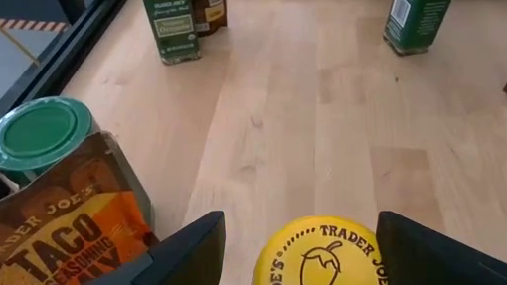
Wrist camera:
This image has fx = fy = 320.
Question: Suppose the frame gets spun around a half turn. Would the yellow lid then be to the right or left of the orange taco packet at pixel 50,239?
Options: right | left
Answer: left

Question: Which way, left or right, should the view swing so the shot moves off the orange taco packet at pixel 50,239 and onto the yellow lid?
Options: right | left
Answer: right

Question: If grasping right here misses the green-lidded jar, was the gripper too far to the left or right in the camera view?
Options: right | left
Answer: right

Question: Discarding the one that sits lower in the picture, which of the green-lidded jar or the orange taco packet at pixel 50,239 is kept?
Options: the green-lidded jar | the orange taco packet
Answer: the green-lidded jar

